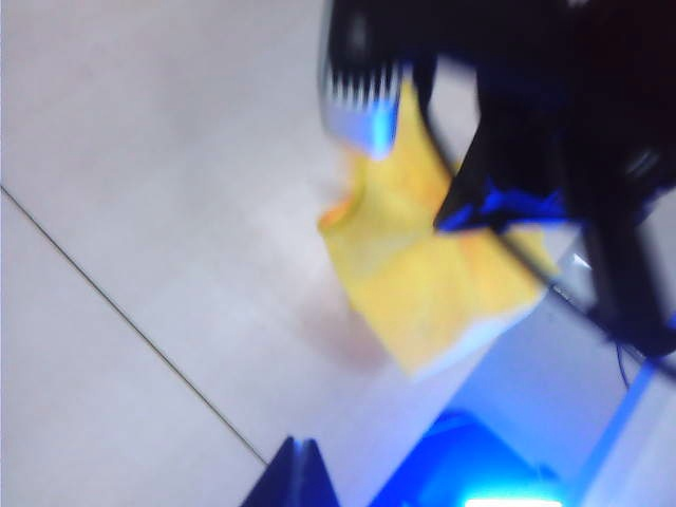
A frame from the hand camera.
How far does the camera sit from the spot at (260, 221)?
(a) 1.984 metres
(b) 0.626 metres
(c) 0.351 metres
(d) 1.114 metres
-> c
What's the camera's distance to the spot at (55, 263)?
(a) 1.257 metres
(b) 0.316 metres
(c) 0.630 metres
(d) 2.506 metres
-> b
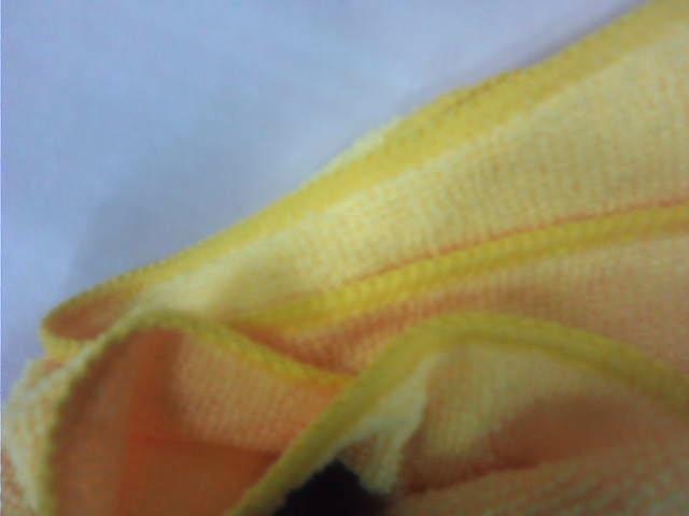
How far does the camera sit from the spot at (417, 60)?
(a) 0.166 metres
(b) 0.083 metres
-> b
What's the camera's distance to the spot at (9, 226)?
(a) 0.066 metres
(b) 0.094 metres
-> b
